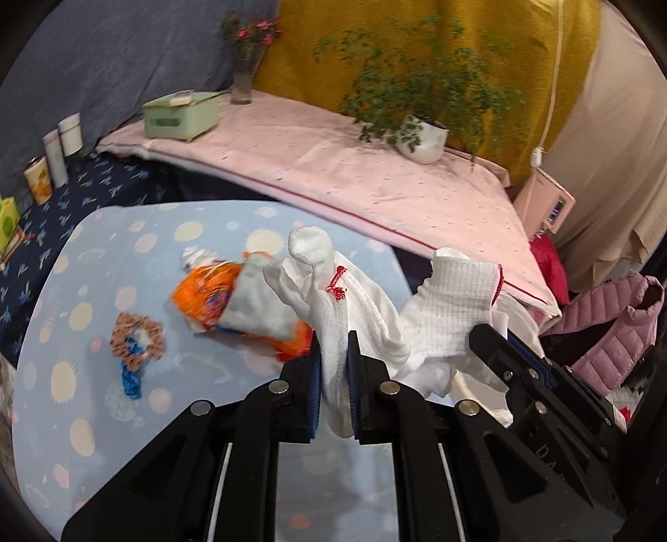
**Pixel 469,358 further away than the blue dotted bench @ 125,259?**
no

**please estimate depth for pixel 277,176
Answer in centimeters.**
It's about 46.9 centimeters away.

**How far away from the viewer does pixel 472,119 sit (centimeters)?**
53.5 centimeters.

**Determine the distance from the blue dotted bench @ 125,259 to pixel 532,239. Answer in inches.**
Around 44.5 inches, point to point.

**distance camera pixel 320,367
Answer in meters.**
The camera is 0.097 meters from pixel 320,367.

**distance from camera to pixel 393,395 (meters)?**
It's 0.072 meters away.

